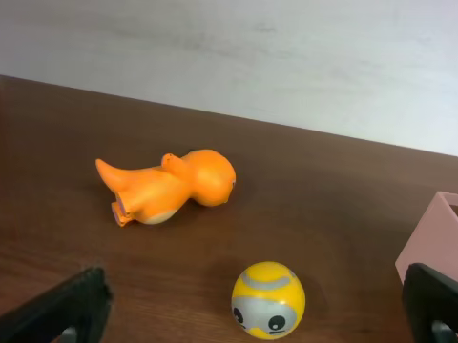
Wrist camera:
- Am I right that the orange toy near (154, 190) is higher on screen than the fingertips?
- Yes
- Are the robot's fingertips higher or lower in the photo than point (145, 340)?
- Higher
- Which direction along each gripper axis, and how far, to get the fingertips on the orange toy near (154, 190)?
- 10.5 cm left, then 7.8 cm down, then 19.6 cm forward
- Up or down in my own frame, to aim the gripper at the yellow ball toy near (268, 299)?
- Down
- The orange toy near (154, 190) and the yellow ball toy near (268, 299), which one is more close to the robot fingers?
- The yellow ball toy
